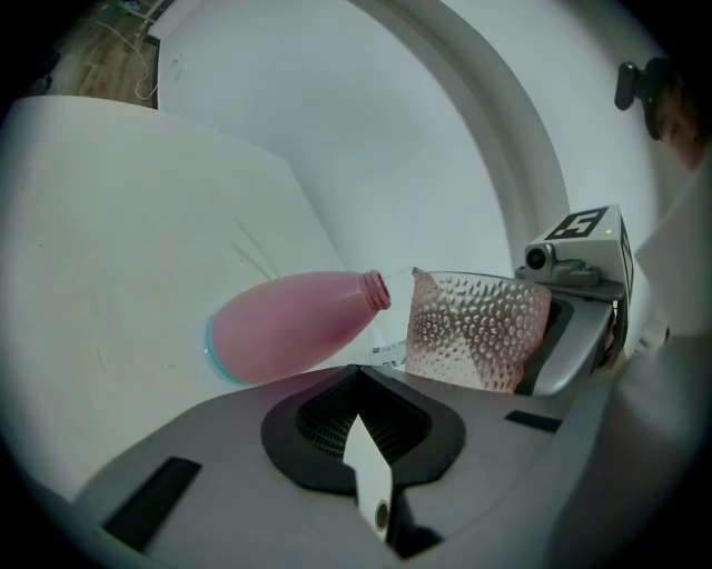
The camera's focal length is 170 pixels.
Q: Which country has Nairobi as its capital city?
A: Nairobi is the capital city of Kenya.
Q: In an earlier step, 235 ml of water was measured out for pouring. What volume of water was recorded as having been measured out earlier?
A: 235 ml
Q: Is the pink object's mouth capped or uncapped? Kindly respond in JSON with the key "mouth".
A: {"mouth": "uncapped"}
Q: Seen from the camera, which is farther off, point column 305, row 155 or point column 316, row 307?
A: Probably point column 305, row 155.
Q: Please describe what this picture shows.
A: A wide-angle view from a gripper shows a pink bottle beside a dimpled transparent cup at a white surface, with a second device bearing a black-and-white marker and part of a person's face at the right.
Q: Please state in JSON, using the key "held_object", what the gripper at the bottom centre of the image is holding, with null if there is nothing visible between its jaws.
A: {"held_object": null}
